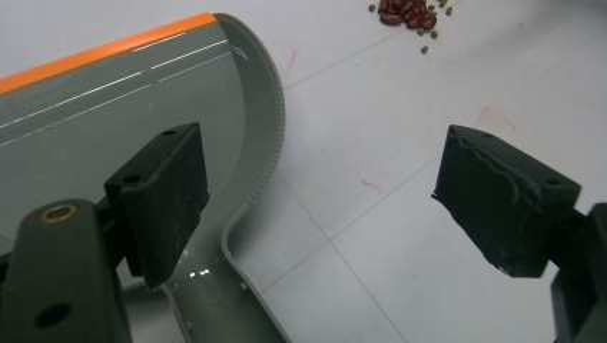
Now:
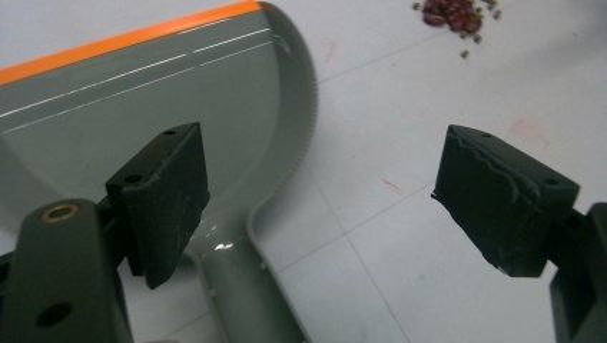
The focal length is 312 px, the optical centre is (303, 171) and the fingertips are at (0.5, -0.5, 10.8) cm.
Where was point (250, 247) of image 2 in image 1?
[228, 268]
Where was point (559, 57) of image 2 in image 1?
[511, 46]
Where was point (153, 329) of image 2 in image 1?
out of view
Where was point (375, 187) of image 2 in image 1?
[354, 189]
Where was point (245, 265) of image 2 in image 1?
[223, 289]
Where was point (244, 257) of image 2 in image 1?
[221, 281]
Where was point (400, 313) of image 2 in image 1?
[397, 319]
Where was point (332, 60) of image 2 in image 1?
[295, 66]
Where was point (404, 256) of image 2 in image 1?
[393, 257]
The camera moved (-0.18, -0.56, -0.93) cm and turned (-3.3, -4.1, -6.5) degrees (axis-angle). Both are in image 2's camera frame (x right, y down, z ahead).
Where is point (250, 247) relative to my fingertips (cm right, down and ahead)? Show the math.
Same point in image 1: (228, 268)
Lens distortion: small
Corrected for the turn = (228, 268) rotated by (3.3, 4.1, 6.5) degrees = (243, 240)
Shift in x = 243 - 250 = -7 px, too small to triangulate
Depth ≈ 16.1 cm
Right of the camera = (x - centre x) · depth / focal length = (250 - 303) · 16.1 / 312 = -2.7 cm
Down from the camera = (y - centre y) · depth / focal length = (247 - 171) · 16.1 / 312 = 3.9 cm
Offset = (right, down, depth) - fingertips = (-2.7, 3.9, 16.1) - (0.5, -0.5, 10.8) = (-3.2, 4.4, 5.3) cm
Between the fingers? no
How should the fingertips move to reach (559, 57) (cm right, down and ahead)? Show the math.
Same point in image 1: (511, 46)
Lens distortion: small
Corrected for the turn = (511, 46) rotated by (3.3, 4.1, 6.5) degrees = (566, 45)
Shift in y = 45 - 57 = -12 px
Pixels from centre = 45 - 171 = -126 px
Depth = (focal length · move down - pixels from centre · move ahead) / shift = (312 · (-0.56) - (-126) · (-0.93)) / (-12) = (-174.72 - 117.18) / (-12) = -291.9 / (-12) = 24.3 cm
Right of the camera ≈ 20.1 cm
Down from the camera ≈ -9.0 cm
Offset = (right, down, depth) - fingertips = (20.1, -9.0, 24.3) - (0.5, -0.5, 10.8) = (19.6, -8.5, 13.5) cm
Between the fingers? no
